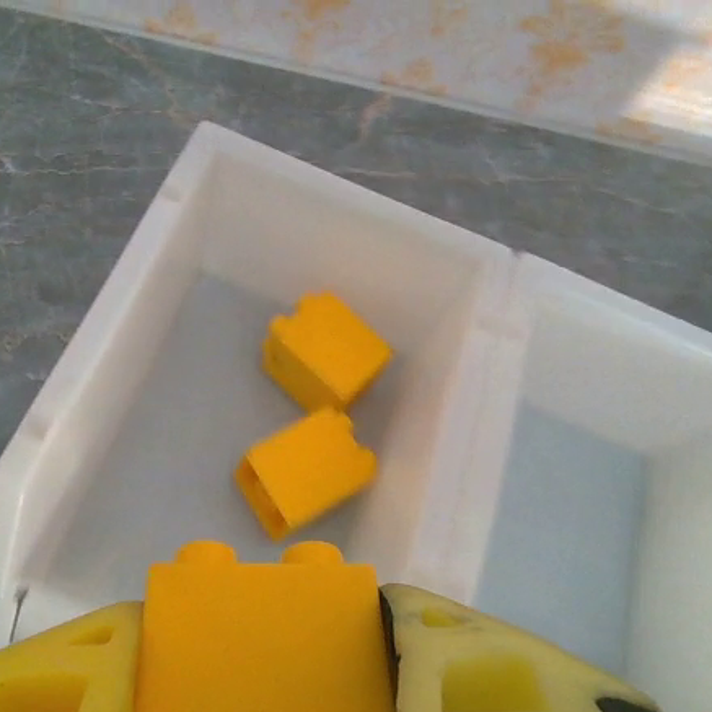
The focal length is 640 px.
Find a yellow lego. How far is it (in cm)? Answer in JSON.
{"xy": [321, 351], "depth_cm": 24.6}
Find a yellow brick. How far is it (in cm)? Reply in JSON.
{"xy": [263, 685], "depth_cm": 7.5}
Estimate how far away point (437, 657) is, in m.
0.071
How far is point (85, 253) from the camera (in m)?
0.285
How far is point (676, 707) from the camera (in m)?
0.218
